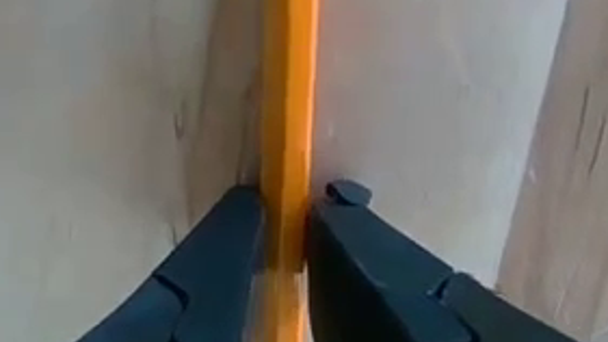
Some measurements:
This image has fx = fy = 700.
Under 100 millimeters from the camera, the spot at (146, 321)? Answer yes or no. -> Yes
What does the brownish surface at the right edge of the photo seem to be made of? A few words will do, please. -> Wood, by its grain
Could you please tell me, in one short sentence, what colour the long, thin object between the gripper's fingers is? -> It is yellow-orange.
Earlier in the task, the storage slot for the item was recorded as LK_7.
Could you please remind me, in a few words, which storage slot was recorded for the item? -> Slot LK_7
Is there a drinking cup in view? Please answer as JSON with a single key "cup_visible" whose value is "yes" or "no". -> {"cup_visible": "no"}
